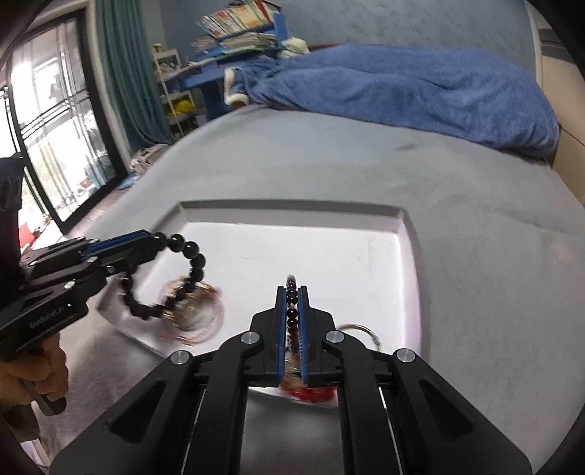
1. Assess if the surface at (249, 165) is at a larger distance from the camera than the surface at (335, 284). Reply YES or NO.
YES
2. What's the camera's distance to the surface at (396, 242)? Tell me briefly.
Close to 22.2 centimetres.
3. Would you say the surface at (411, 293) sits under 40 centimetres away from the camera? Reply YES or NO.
YES
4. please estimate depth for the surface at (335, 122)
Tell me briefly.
The surface at (335, 122) sits about 62.6 centimetres away.
